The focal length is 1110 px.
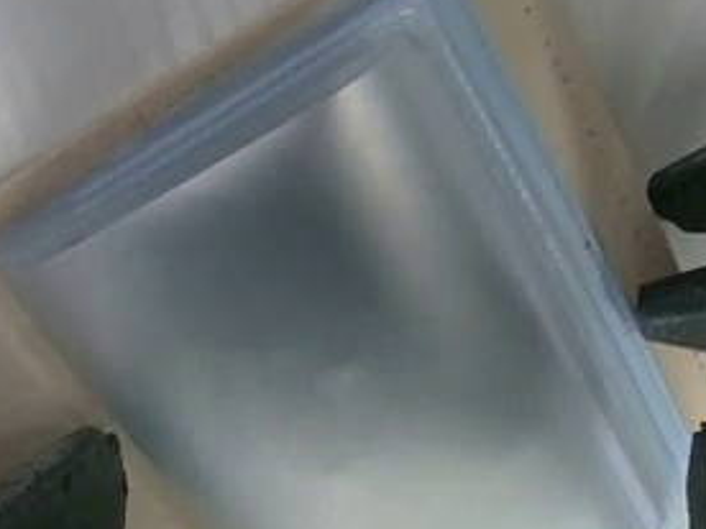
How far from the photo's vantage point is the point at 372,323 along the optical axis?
0.473 ft

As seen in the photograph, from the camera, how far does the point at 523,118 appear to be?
0.512 feet

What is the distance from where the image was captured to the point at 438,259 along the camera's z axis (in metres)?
0.146

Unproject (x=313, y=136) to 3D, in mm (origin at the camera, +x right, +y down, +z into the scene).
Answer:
(-5, -16, 137)

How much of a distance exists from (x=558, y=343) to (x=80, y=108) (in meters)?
0.073

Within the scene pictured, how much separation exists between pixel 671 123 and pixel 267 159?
0.243 ft

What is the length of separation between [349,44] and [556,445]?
0.064 meters

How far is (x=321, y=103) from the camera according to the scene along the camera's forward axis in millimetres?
136

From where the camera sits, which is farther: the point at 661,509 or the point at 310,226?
the point at 661,509

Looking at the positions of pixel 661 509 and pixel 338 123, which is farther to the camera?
pixel 661 509

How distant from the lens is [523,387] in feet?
0.507

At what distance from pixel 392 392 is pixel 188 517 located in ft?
0.119

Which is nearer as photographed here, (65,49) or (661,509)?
(65,49)

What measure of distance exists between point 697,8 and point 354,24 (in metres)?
0.063

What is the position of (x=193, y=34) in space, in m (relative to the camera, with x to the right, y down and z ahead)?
(-0.021, -0.030, 0.150)

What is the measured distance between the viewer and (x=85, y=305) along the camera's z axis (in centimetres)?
14.1

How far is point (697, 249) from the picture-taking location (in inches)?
7.19

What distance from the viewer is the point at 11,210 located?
0.146m

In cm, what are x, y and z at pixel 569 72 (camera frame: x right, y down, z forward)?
(3.3, -2.9, 16.8)

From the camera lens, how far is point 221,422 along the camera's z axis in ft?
0.473
